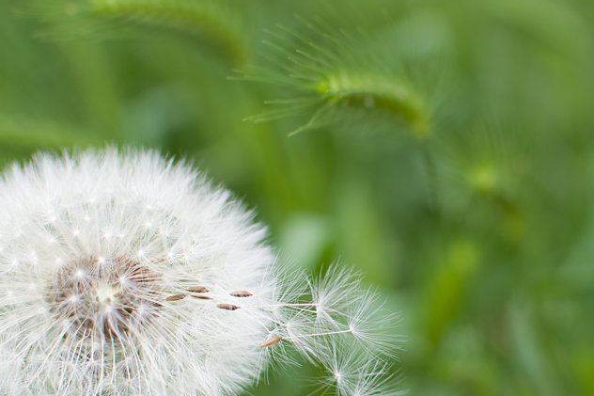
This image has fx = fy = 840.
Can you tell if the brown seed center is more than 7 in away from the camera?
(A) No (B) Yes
(A)
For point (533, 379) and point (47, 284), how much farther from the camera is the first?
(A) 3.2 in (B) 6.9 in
(A)
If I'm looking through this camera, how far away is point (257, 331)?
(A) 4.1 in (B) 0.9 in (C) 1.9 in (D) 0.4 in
(A)
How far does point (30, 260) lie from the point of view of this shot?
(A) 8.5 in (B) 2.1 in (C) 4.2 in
(C)
